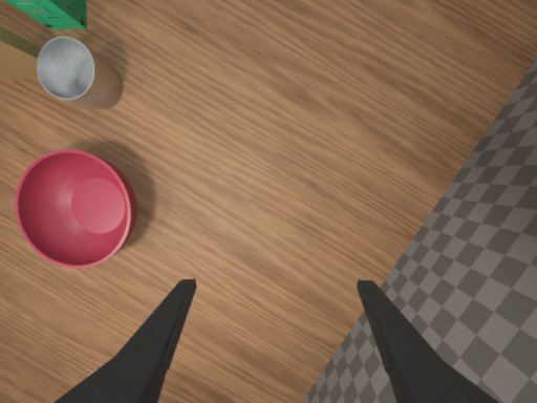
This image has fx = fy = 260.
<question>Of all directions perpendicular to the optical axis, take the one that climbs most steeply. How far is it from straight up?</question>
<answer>84 deg.</answer>
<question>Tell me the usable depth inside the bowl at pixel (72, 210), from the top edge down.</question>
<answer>40mm.</answer>
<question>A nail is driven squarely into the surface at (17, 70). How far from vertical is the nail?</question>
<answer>90 deg.</answer>
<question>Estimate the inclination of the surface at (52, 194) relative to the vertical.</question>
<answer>49 deg.</answer>
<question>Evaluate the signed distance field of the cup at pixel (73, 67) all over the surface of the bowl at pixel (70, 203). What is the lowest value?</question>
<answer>50mm.</answer>
